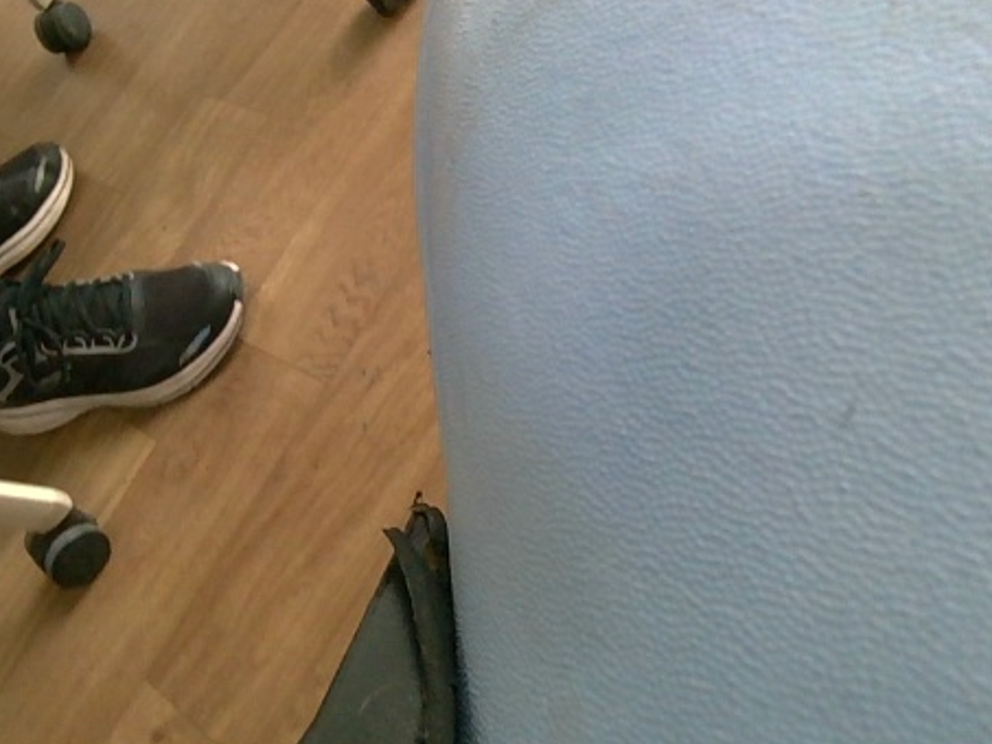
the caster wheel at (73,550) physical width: 4.9 cm
